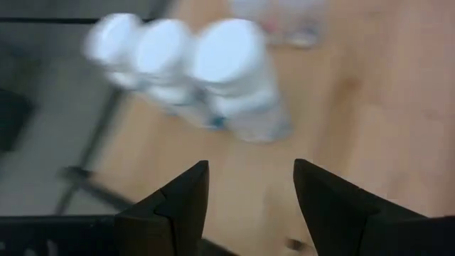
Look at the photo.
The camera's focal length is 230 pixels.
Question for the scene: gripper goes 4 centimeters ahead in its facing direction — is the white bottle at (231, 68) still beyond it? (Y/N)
N.
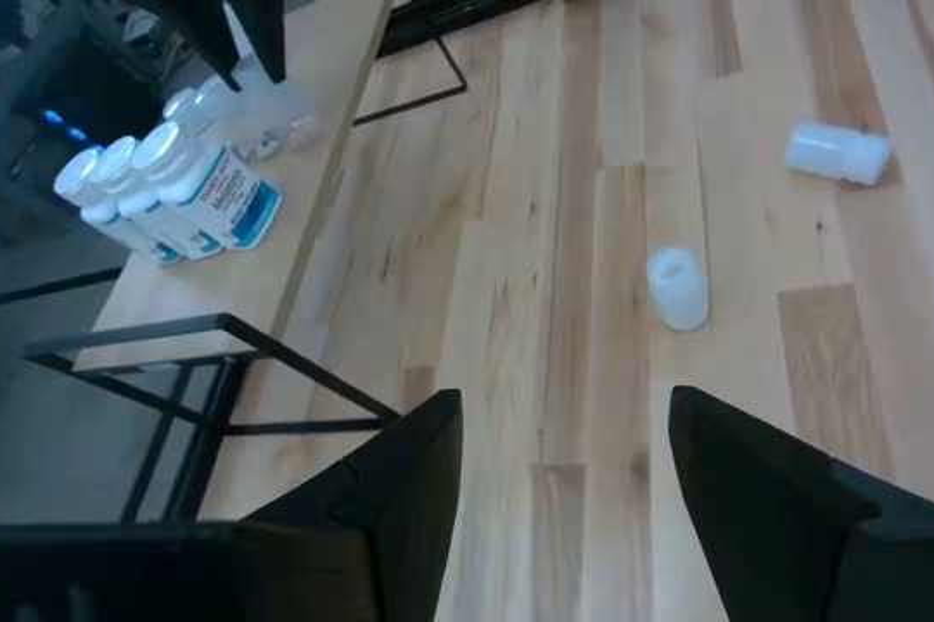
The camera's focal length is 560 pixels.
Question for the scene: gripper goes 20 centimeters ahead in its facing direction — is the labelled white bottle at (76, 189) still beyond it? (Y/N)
Y.
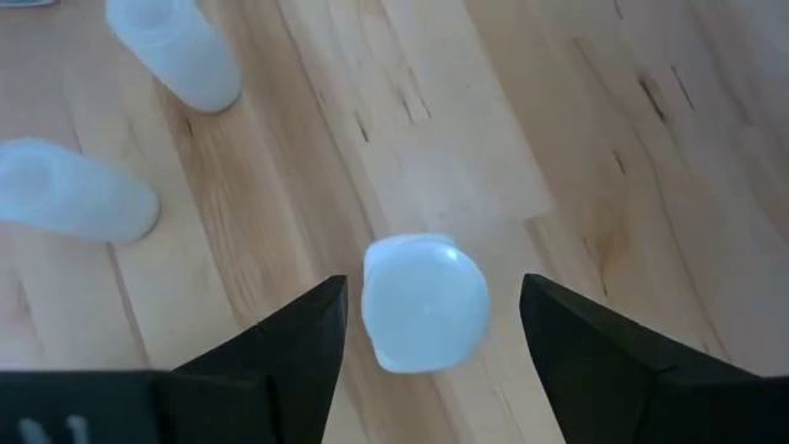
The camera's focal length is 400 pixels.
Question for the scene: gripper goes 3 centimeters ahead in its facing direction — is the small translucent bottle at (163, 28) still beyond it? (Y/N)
Y.
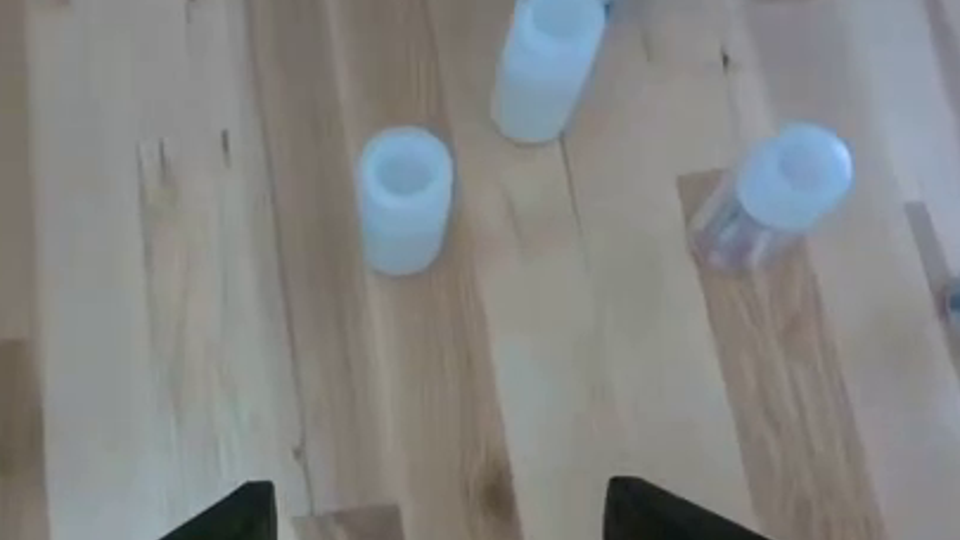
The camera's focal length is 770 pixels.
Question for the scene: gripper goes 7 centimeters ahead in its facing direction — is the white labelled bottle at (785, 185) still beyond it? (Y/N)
Y.
